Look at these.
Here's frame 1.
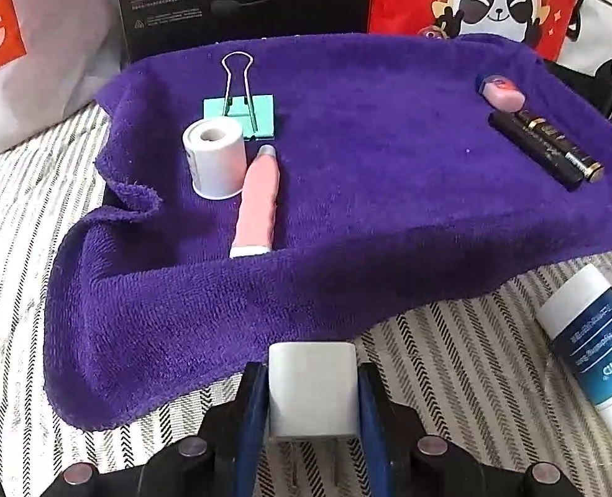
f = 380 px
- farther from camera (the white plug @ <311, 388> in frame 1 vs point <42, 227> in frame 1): point <42, 227> in frame 1
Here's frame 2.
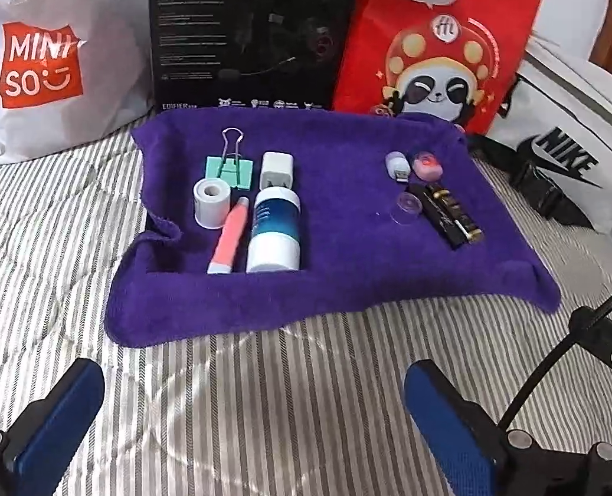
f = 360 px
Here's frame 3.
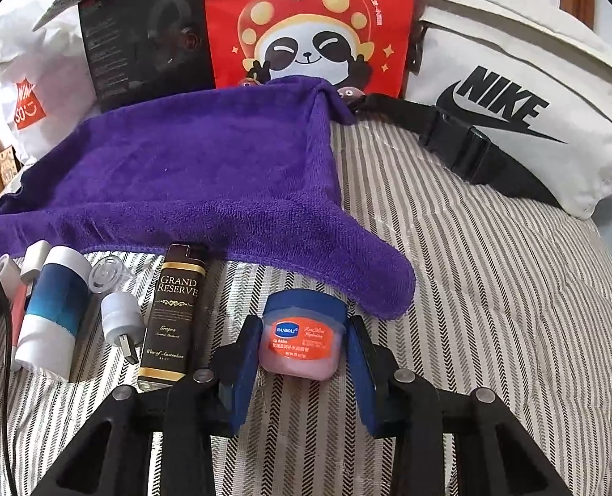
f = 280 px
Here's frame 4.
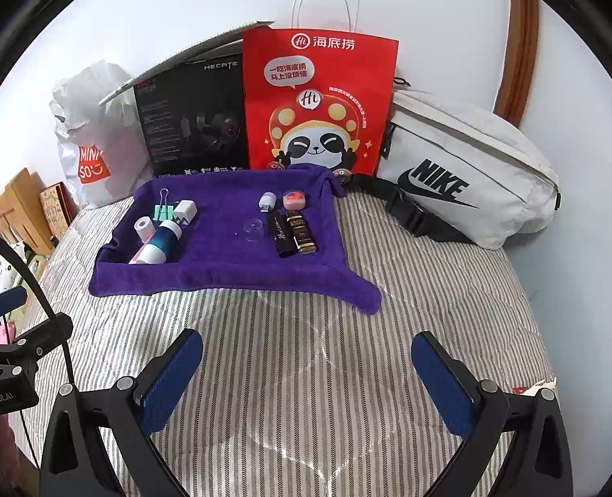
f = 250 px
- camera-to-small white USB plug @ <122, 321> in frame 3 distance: 0.103 meters
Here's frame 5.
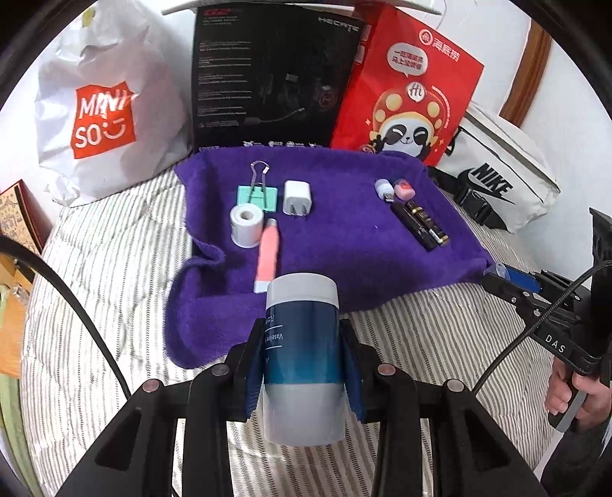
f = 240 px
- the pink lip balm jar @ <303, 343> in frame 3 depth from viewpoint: 0.102 meters
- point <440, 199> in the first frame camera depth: 0.187 meters
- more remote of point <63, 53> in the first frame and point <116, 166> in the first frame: point <63, 53> in the first frame
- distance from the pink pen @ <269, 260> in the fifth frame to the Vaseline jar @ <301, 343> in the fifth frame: 0.115 meters
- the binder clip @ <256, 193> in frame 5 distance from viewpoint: 0.237 meters
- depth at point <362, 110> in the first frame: 0.240 meters
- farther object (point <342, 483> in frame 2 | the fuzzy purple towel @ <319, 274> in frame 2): the fuzzy purple towel @ <319, 274> in frame 2
